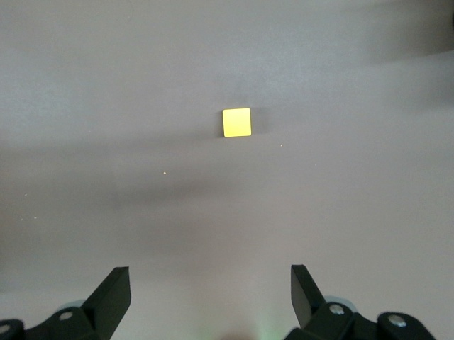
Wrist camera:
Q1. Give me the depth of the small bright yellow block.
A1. 49.6 cm

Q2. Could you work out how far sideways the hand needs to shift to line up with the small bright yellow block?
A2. 2.7 cm to the right

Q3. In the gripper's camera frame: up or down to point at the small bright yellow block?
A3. Up

